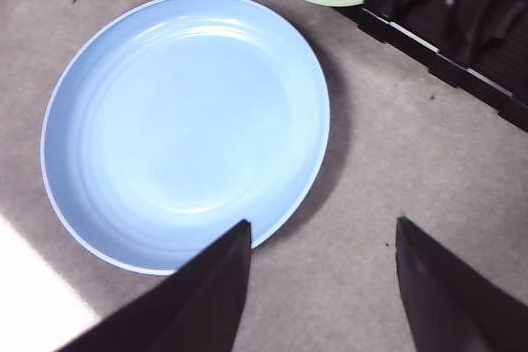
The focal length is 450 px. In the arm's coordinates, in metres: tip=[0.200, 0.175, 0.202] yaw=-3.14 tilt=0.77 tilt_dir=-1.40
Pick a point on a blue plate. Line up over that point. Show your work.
Blue plate: at (182, 128)
Where the gripper would land: (363, 278)
Error right in the picture ≈ -0.127 m
Error up in the picture ≈ 0.100 m
Picture right, in the arm's axes = (cos(yaw), sin(yaw)) = (cos(-3.14), sin(-3.14)) = (-1.000, -0.002)
Picture up, in the arm's axes = (-sin(yaw), cos(yaw)) = (0.002, -1.000)
Move = error right * picture right + error up * picture up = -0.127 * (-1.000, -0.002) + 0.100 * (0.002, -1.000) = (0.127, -0.100) m
Target = tip + move = (0.200, 0.175) + (0.127, -0.100) = (0.327, 0.075) m
Length of the move = sqrt(0.127^2 + (-0.100)^2) = 0.162 m
Lined up before the move (within 0.02 m)? 0.162 >= 0.02, so no
